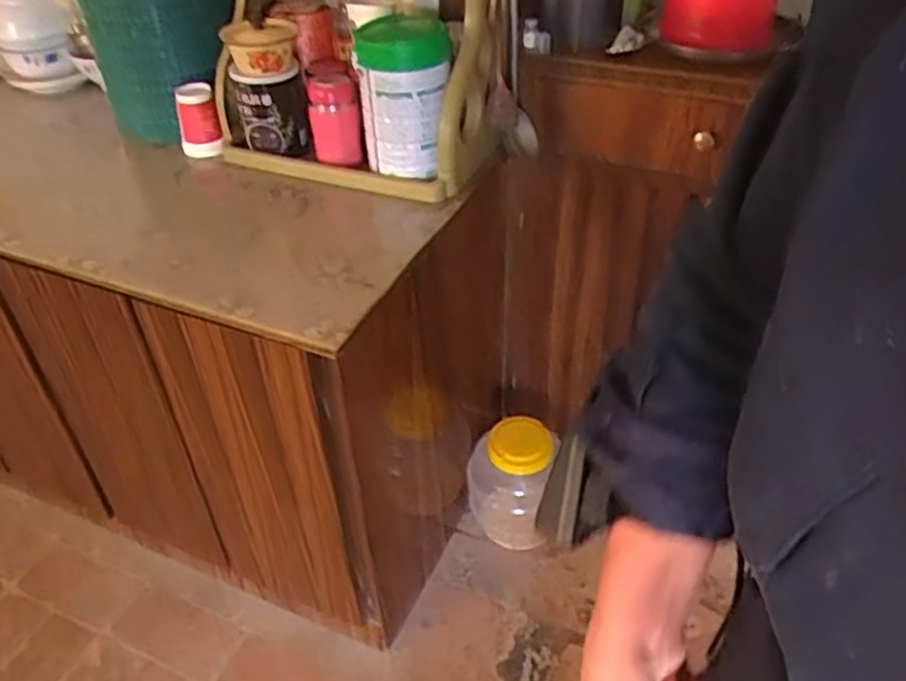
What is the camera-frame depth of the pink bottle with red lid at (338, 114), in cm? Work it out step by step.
Edge pixels: (331, 74), (341, 166)
Physical span parallel to the image plane ≈ 13.6 cm
Span in pixels = √((341 - 331)² + (166 - 74)²) = 93 px
Focal length ≈ 740 px
Depth = focal length · physical span / span in pixels = 740 · 13.6 / 93 = 108.2 cm
